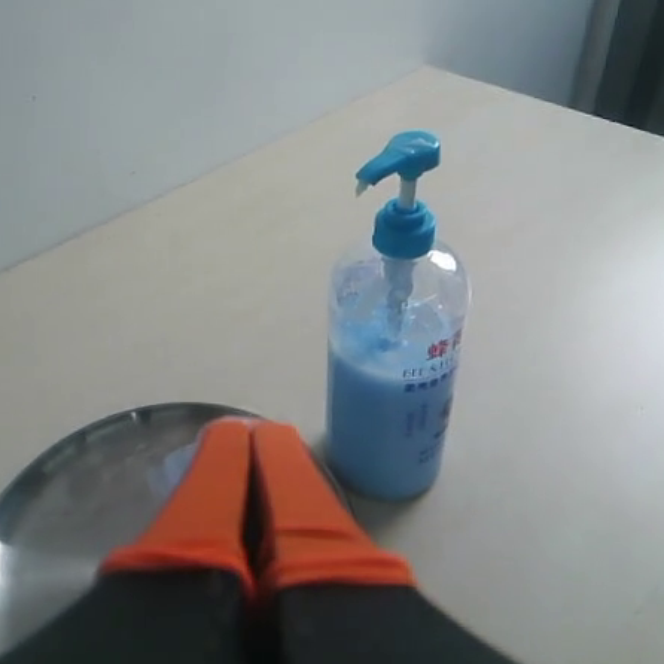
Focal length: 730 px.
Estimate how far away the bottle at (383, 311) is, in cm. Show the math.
Actual size ≈ 8.2 cm
Edge pixels: (329, 302), (463, 326)
Size in pixels = √((463 − 329)² + (326 − 302)²) = 136 px
Depth = focal length × actual size / size in pixels = 730 × 8.2 / 136 = 44.0 cm
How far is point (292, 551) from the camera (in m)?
0.08
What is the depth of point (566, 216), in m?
0.77
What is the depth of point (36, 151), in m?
0.71
